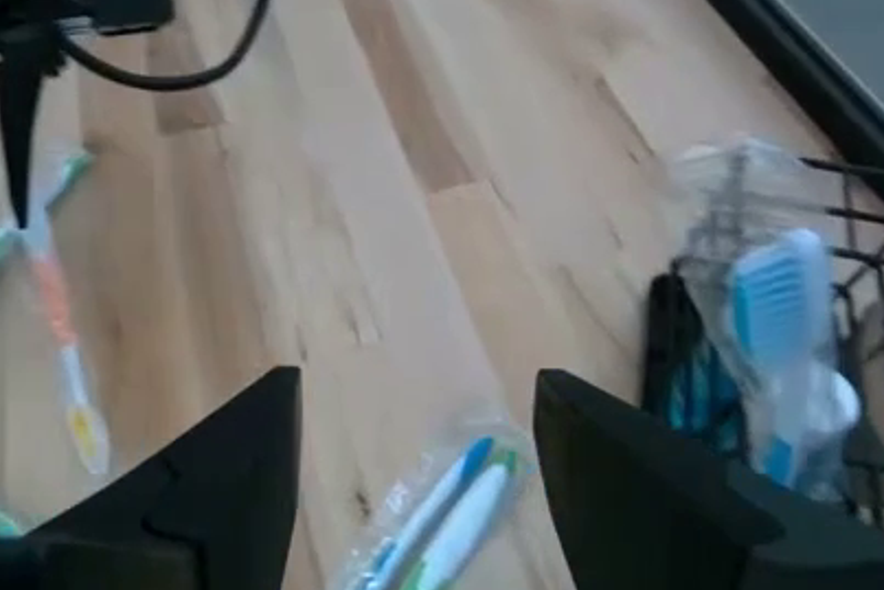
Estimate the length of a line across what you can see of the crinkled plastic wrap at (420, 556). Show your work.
Real span ~ 4.0 cm
Edge pixels: (370, 522), (456, 580)
Span in pixels = sqrt((456 - 370)**2 + (580 - 522)**2) = 104 px
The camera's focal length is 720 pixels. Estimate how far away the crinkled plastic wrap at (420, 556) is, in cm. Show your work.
Depth = focal length * real span / span in pixels = 720 * 4.0 / 104 = 27.7 cm
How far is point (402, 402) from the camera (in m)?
0.317
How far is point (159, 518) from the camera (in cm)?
6.3
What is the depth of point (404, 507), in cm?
29.1
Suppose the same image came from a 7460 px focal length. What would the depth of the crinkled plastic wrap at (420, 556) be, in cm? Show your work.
Depth = focal length * real span / span in pixels = 7460 * 4.0 / 104 = 286.9 cm
